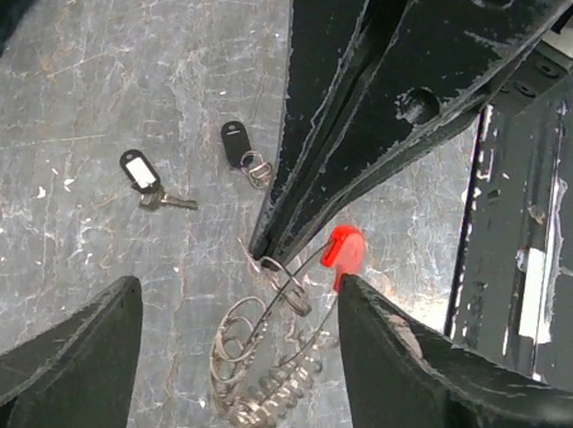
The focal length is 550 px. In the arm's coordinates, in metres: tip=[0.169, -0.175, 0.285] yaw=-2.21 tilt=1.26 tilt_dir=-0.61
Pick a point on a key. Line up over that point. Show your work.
Key: pixel (158, 197)
Going straight down, the gripper lands at: (281, 379)
Error right in the image ≈ -0.099 m
Error up in the image ≈ 0.151 m
Image right, in the arm's axes = (cos(yaw), sin(yaw)) = (cos(-2.21), sin(-2.21)) = (-0.597, -0.803)
Image up, in the arm's axes = (-sin(yaw), cos(yaw)) = (0.803, -0.597)
Move = error right * image right + error up * image up = -0.099 * (-0.597, -0.803) + 0.151 * (0.803, -0.597) = (0.180, -0.011) m
Goal = tip + move = (0.169, -0.175) + (0.180, -0.011) = (0.349, -0.186) m
Length of the move = sqrt(0.180^2 + (-0.011)^2) = 0.180 m
Lined up before moving (within 0.02 m)? 0.180 >= 0.02, so no
